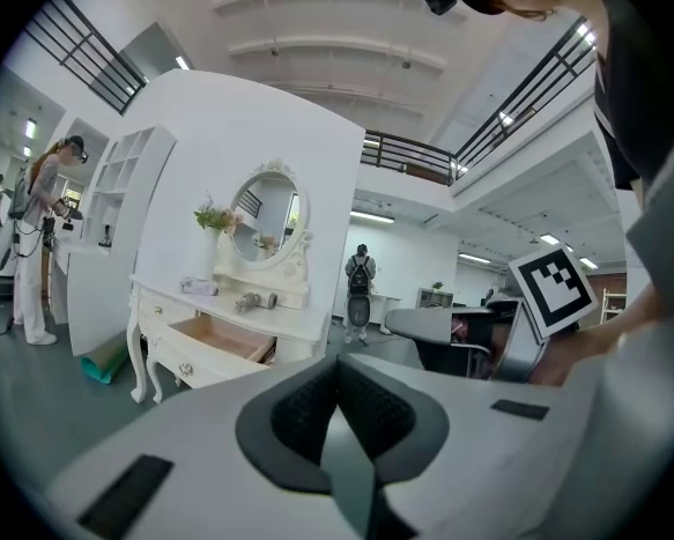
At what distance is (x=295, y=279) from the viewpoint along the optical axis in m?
0.930

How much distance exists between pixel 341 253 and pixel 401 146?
309.8cm

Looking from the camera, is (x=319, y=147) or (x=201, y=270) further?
(x=319, y=147)

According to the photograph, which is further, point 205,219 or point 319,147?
point 319,147

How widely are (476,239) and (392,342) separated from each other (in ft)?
12.373

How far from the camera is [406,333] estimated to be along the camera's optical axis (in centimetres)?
13.9

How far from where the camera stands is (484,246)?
4.300 m

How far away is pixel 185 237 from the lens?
97.0 cm

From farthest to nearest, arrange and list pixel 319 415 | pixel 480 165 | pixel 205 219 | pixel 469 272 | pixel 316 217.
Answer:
pixel 469 272 → pixel 480 165 → pixel 316 217 → pixel 205 219 → pixel 319 415

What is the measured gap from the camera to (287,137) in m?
1.002

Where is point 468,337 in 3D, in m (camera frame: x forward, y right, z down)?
(0.121, 0.110, 0.057)

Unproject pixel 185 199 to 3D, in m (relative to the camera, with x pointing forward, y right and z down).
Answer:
(0.981, -1.112, -0.511)

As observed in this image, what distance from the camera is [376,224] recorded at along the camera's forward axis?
377.7 cm

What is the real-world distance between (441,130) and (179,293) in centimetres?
563.1

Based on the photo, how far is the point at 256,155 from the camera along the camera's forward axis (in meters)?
0.992

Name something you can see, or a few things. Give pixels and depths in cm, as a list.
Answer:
- hair dryer (257, 302): 67.8 cm

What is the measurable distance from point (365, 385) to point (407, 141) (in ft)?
12.386

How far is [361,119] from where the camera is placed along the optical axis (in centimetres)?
381.1
